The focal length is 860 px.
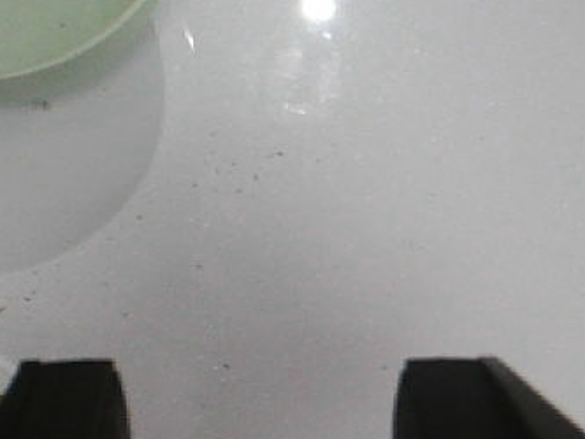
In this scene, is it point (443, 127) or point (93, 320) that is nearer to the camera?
point (93, 320)

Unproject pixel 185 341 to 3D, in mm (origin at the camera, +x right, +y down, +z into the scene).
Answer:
(-37, 43, 301)

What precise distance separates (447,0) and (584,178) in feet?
0.293

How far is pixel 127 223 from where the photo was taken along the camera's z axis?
1.026ft

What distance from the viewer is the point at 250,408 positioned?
0.296 m

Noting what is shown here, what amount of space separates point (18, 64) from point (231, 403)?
0.149 metres

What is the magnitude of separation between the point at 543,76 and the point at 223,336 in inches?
6.38

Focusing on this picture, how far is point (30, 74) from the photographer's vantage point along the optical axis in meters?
0.272

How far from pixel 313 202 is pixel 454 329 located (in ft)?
0.220

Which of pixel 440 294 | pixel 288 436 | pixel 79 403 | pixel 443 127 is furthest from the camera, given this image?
pixel 443 127

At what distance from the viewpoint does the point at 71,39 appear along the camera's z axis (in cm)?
32.6

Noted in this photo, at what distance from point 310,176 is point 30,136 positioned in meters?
0.106

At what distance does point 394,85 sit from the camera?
0.340 meters

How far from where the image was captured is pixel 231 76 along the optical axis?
0.335 m

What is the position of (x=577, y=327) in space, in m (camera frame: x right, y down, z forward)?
(0.100, 0.038, 0.314)

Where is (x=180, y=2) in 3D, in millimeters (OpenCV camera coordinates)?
(-45, -87, 343)

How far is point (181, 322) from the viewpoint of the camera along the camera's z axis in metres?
0.303

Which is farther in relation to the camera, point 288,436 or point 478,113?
point 478,113

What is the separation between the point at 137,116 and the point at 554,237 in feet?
0.528

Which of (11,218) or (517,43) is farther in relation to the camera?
(517,43)

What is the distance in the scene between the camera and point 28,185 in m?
0.314

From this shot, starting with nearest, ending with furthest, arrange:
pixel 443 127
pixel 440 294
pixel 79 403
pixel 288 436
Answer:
pixel 79 403
pixel 288 436
pixel 440 294
pixel 443 127

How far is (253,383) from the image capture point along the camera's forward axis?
0.979 ft
